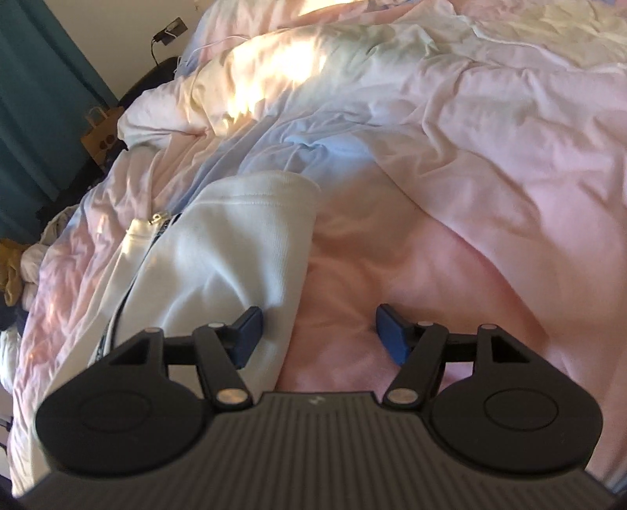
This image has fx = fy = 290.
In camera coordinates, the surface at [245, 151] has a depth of 33 centimetres.
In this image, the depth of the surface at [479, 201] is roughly 16 centimetres.
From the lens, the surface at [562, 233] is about 12 centimetres away.
